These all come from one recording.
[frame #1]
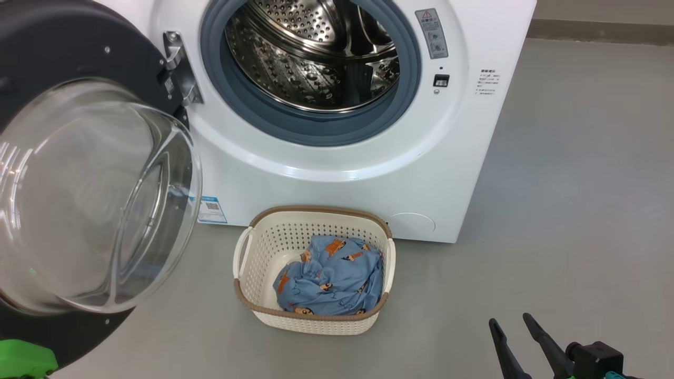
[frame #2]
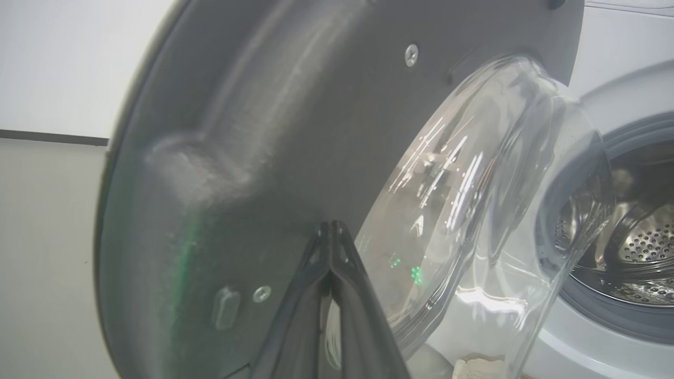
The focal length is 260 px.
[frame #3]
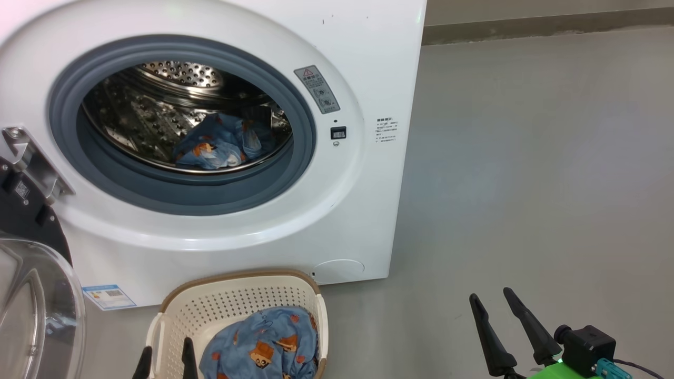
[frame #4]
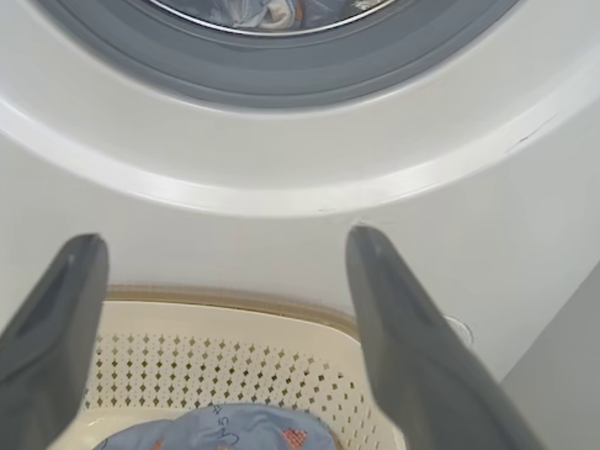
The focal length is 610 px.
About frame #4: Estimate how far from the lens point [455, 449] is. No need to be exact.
74mm
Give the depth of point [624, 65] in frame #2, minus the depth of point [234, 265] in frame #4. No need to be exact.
-174mm
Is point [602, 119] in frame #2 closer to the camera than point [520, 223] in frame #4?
yes
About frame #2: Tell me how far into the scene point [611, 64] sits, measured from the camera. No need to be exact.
283mm
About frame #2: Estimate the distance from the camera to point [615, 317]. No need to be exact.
355mm
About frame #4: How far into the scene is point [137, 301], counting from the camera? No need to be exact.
452mm
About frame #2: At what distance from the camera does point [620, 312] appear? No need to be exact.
352mm
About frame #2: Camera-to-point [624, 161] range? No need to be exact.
302mm
